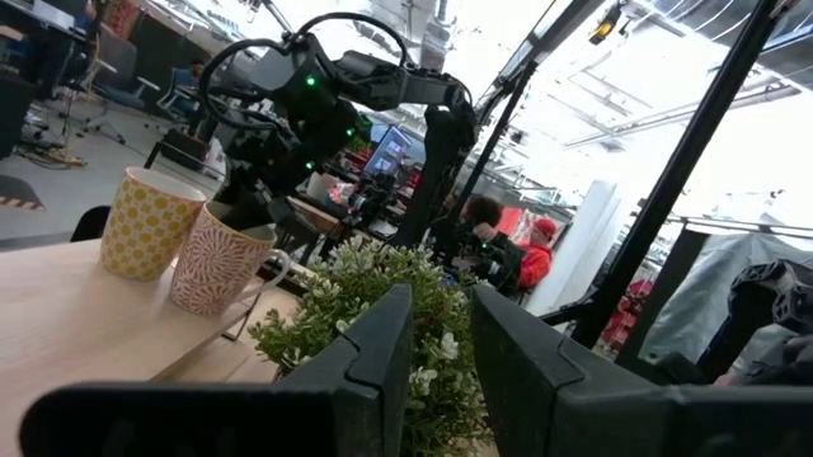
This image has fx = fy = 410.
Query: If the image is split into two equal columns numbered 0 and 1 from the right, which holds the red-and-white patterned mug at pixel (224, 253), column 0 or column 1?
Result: column 1
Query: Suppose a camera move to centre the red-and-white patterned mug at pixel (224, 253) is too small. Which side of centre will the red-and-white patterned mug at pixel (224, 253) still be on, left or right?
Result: left
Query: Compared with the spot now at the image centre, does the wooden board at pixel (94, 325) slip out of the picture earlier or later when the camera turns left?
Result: later
